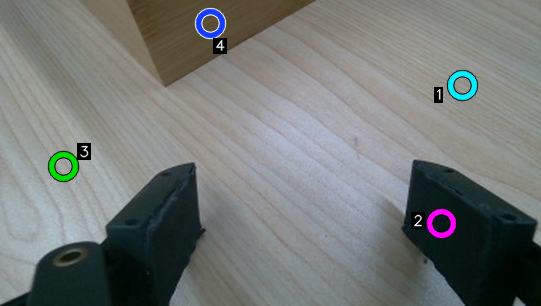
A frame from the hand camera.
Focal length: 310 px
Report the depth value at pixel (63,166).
about 11.7 cm
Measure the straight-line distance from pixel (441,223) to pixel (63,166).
about 12.6 cm
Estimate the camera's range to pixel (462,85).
about 13.4 cm
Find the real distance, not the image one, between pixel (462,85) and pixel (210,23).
about 11.1 cm
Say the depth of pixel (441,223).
about 7.3 cm
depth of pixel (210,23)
about 13.1 cm
